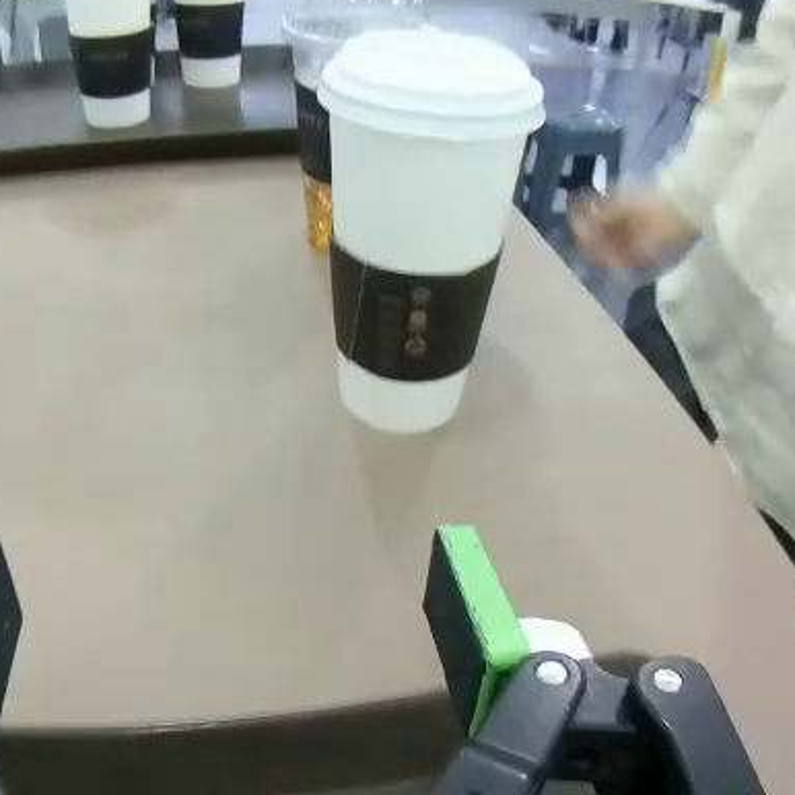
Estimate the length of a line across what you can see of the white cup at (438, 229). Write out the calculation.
Physical span ≈ 18.2 cm
Opposite edges: (427, 27), (450, 420)
Span in the image = sqrt((450 - 427)^2 + (420 - 27)^2) = 394 px
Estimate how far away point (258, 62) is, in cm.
83.2
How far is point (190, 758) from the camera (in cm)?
19.9
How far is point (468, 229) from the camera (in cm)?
28.5
